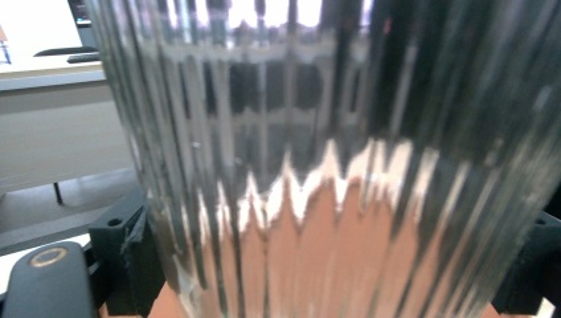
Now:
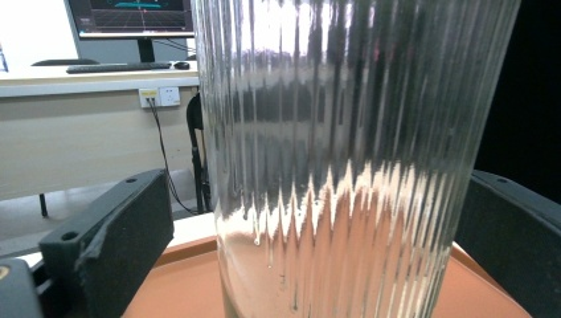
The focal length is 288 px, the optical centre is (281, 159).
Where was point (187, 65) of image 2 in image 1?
hidden
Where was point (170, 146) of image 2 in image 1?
hidden
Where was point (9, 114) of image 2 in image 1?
[15, 107]
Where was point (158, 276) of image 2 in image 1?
hidden
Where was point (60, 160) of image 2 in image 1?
[68, 150]
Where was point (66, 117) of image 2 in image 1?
[70, 107]
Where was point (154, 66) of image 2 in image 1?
hidden
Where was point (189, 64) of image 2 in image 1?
hidden
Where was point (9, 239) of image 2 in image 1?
[29, 226]
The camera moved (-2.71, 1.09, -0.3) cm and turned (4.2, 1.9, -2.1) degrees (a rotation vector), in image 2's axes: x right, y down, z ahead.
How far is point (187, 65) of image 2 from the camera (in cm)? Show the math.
Same point in image 1: hidden, so can't triangulate
Depth: about 141.3 cm
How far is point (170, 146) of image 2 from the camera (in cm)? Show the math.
Same point in image 1: hidden, so can't triangulate
Depth: about 138.4 cm
